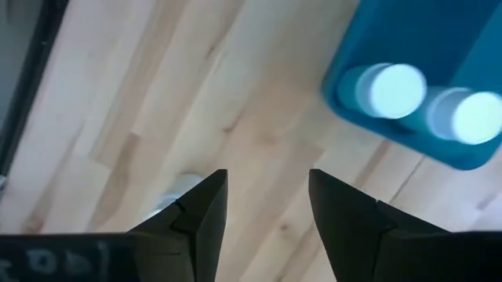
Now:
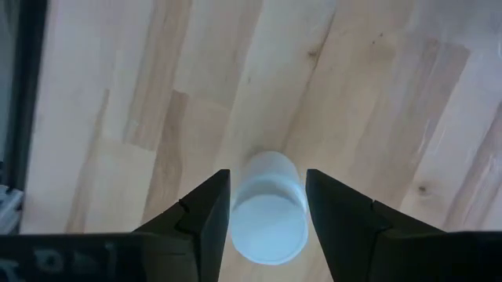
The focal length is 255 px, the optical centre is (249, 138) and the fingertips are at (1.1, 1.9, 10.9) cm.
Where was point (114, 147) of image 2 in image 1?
[81, 162]
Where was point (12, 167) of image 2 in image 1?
[2, 158]
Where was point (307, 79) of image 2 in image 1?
[221, 145]
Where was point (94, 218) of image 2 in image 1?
[57, 207]
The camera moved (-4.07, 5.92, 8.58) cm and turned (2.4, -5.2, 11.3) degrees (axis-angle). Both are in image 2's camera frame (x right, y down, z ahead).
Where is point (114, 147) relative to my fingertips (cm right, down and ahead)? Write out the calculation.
Same point in image 1: (81, 162)
Lens distortion: small
Corrected for the turn = (81, 162) rotated by (-2.4, 5.2, -11.3) degrees = (120, 200)
Disparity in y = 200 - 147 = 53 px
Pixels from centre = 200 - 138 = 62 px
Depth = (focal length · move down - pixels from centre · move ahead) / disparity = (255 · 5.92 - 62 · 8.58) / 53 = (1509.6 - 531.96) / 53 = 977.64 / 53 = 18.4 cm
Right of the camera = (x - centre x) · depth / focal length = (114 - 249) · 18.4 / 255 = -9.7 cm
Down from the camera = (y - centre y) · depth / focal length = (147 - 138) · 18.4 / 255 = 0.6 cm
From the fingertips = (right, down, depth) - fingertips = (-9.7, 0.6, 18.4) - (1.1, 1.9, 10.9) = (-10.8, -1.3, 7.5) cm
Between the fingers? no
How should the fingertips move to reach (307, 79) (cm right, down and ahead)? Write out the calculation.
Same point in image 1: (221, 145)
Lens distortion: small
Corrected for the turn = (221, 145) rotated by (-2.4, 5.2, -11.3) degrees = (247, 159)
Disparity in y = 159 - 79 = 80 px
Pixels from centre = 159 - 138 = 21 px
Depth = (focal length · move down - pixels from centre · move ahead) / disparity = (255 · 5.92 - 21 · 8.58) / 80 = (1509.6 - 180.18) / 80 = 1329.42 / 80 = 16.6 cm
Right of the camera = (x - centre x) · depth / focal length = (307 - 249) · 16.6 / 255 = 3.8 cm
Down from the camera = (y - centre y) · depth / focal length = (79 - 138) · 16.6 / 255 = -3.8 cm
From the fingertips = (right, down, depth) - fingertips = (3.8, -3.8, 16.6) - (1.1, 1.9, 10.9) = (2.7, -5.7, 5.7) cm
Between the fingers? no
